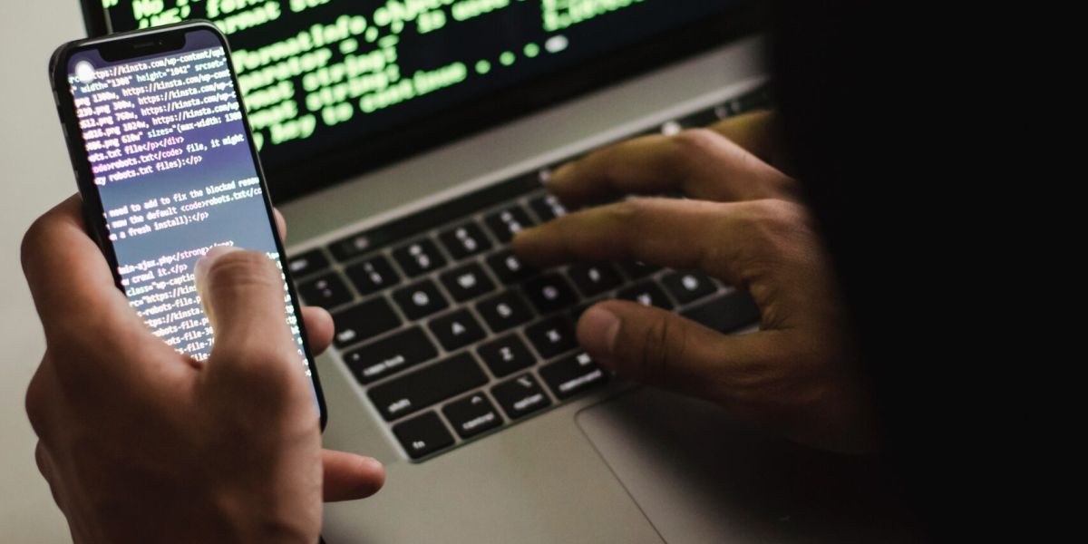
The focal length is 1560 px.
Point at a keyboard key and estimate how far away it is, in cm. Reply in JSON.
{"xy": [426, 386], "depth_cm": 57.1}
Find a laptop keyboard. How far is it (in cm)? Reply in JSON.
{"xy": [484, 309], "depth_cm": 59.8}
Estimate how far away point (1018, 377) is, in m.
0.373
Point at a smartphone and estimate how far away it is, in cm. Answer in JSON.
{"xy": [168, 172], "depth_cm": 51.4}
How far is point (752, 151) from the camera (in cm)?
64.2
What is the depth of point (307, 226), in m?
0.625
